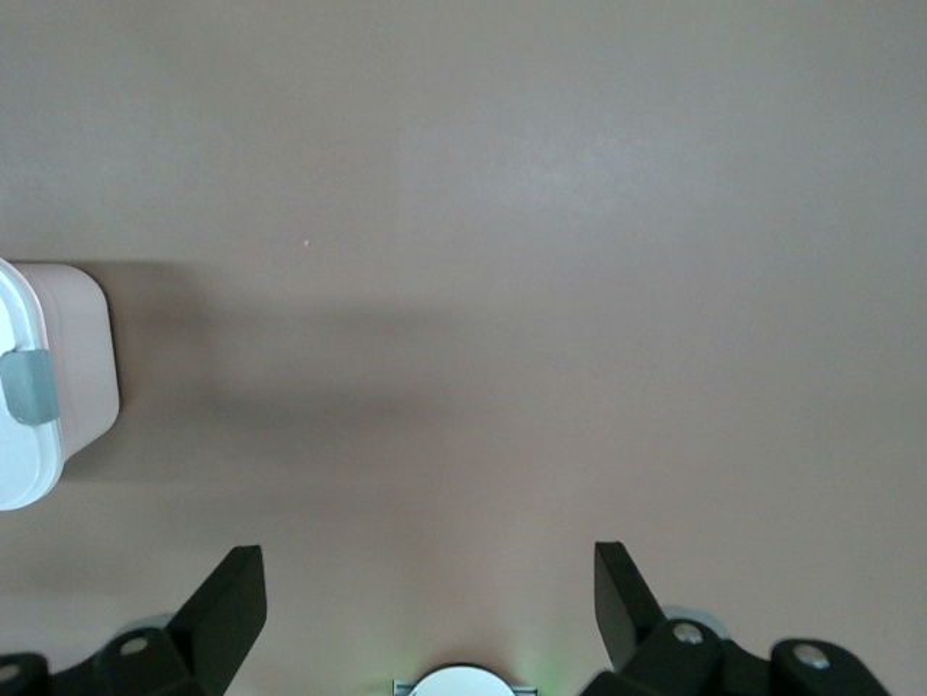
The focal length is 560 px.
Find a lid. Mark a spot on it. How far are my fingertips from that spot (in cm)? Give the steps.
Where the fingertips would meet: pixel (429, 554), depth ≈ 16.4 cm
Lid: pixel (31, 438), depth ≈ 48.7 cm
Ahead = object depth - fingertip depth = 48.7 - 16.4 = 32.3 cm
Right of the fingertips ≈ -37.1 cm
Down from the fingertips ≈ 1.8 cm
Total distance = √(ahead² + right² + down²) = √(32.3² + (-37.1)² + 1.8²) = 49.2 cm
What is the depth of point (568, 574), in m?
0.679
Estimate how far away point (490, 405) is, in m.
0.634
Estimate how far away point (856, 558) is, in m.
0.667
